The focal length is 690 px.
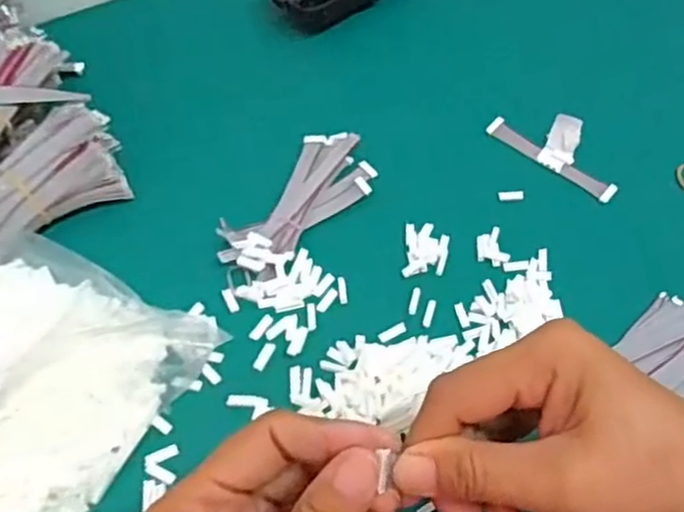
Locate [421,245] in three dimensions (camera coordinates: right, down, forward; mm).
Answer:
(46, -6, 382)

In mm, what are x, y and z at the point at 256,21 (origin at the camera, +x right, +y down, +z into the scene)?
(-56, -174, 537)

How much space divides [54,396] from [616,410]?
25.0cm

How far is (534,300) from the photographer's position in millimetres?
349

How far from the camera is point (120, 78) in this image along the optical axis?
1.631ft

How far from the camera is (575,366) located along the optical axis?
217 millimetres

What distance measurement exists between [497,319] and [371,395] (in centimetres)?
7.4

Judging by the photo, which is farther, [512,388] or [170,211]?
[170,211]

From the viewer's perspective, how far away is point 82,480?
0.339 metres

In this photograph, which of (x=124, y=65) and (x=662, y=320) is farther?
(x=124, y=65)

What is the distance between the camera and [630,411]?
0.699 feet

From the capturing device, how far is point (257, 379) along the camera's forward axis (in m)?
0.361

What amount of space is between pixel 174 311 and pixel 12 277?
0.079 metres

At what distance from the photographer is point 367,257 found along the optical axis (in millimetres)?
385

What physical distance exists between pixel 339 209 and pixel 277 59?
0.166 metres

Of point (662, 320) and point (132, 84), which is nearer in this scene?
point (662, 320)

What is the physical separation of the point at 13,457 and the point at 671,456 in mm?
268

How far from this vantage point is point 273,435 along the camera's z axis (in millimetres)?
247

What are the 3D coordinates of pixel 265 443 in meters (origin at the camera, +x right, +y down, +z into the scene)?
(-0.022, 0.062, 0.246)

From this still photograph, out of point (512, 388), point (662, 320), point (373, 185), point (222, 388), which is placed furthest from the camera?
point (373, 185)

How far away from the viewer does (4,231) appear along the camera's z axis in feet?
1.338

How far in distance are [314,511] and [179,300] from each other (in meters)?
0.185

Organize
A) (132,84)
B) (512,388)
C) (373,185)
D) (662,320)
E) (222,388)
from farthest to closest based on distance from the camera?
1. (132,84)
2. (373,185)
3. (222,388)
4. (662,320)
5. (512,388)
